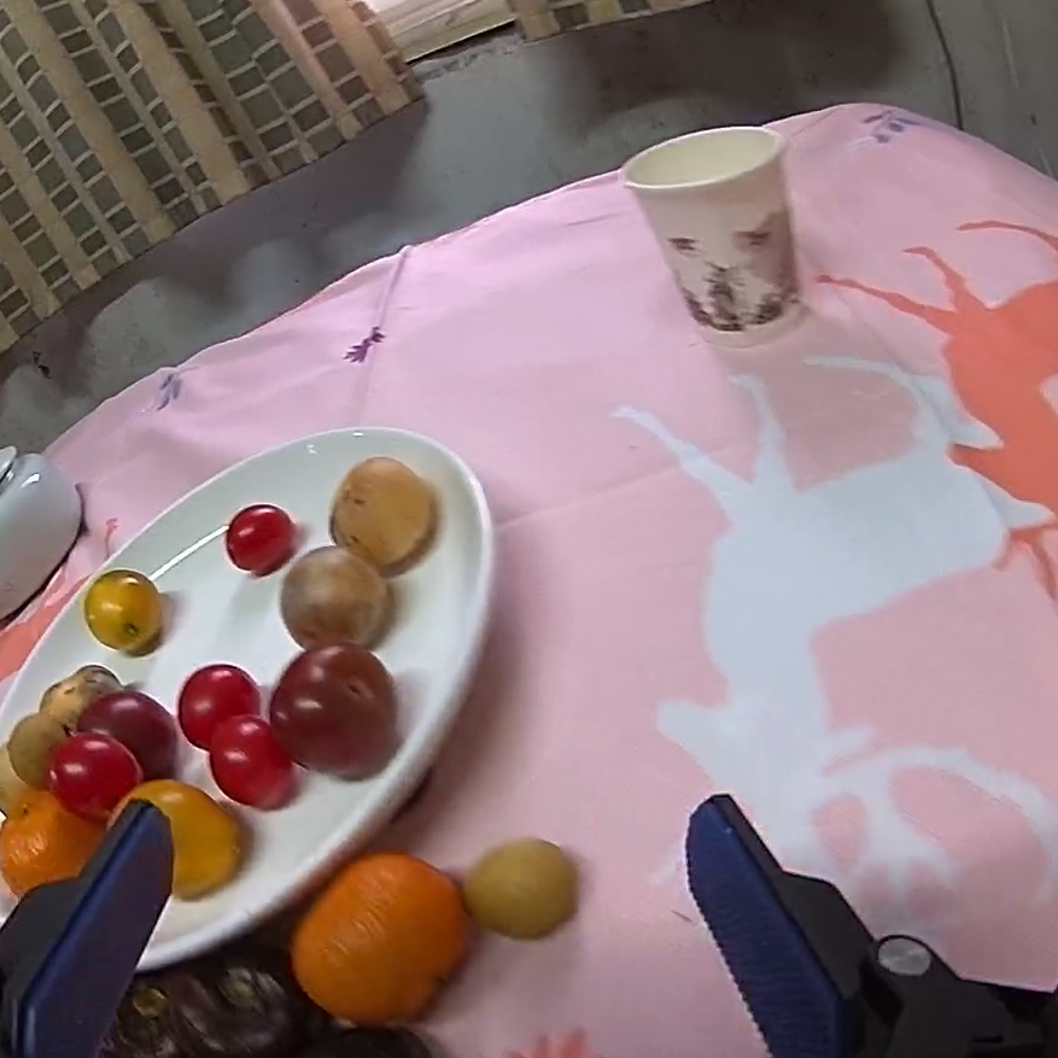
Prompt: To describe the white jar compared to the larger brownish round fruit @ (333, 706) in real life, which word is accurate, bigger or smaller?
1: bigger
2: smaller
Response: 1

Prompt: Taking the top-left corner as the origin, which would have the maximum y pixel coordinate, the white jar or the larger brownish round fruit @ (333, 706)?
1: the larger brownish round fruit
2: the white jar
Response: 1

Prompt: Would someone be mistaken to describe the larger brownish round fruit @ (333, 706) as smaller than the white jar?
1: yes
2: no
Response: 2

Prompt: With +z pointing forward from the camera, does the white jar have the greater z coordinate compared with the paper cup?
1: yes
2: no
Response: 1

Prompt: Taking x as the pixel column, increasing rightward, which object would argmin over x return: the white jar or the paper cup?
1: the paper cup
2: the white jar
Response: 2

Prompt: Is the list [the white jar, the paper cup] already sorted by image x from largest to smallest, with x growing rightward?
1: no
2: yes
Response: 1

